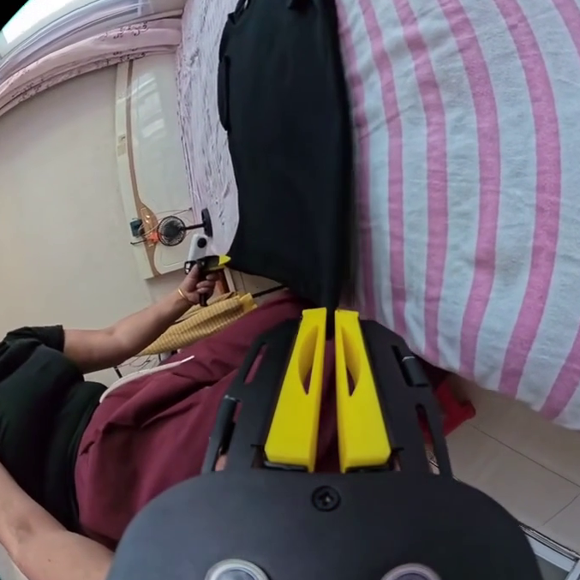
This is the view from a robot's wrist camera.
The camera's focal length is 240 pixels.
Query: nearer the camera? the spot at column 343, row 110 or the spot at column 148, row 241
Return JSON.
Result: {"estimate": "spot at column 343, row 110"}
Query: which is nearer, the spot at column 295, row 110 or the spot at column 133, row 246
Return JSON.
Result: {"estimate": "spot at column 295, row 110"}
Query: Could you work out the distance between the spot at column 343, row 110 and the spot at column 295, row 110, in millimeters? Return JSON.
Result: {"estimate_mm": 124}
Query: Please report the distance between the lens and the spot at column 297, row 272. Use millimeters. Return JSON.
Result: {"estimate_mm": 477}
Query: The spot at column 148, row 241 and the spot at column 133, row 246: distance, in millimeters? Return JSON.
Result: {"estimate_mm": 194}
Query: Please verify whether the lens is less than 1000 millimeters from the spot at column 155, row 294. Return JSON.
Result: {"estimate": false}
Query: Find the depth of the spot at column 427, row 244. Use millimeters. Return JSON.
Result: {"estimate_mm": 198}
